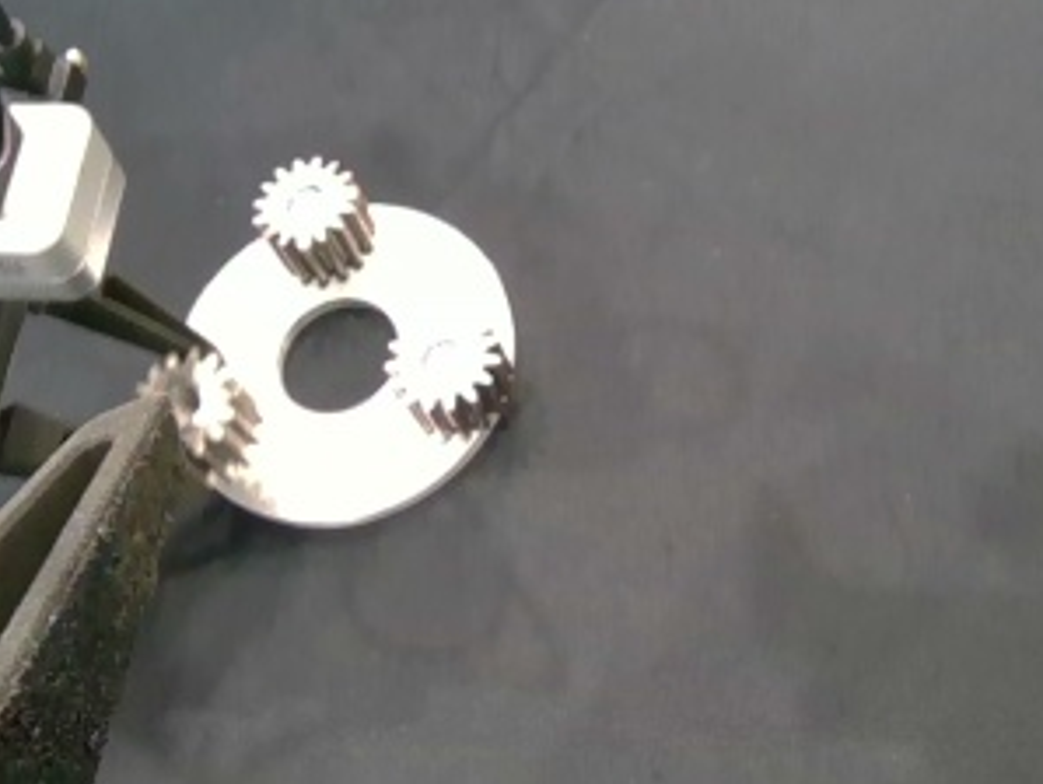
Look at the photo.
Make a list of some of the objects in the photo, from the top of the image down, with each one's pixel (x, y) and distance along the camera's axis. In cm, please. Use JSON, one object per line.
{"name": "small white gear", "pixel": [313, 211], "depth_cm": 43.3}
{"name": "small white gear", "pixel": [456, 386], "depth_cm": 39.9}
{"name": "small white gear", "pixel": [215, 418], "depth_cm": 42.9}
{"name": "white round plate", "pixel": [365, 463], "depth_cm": 42.4}

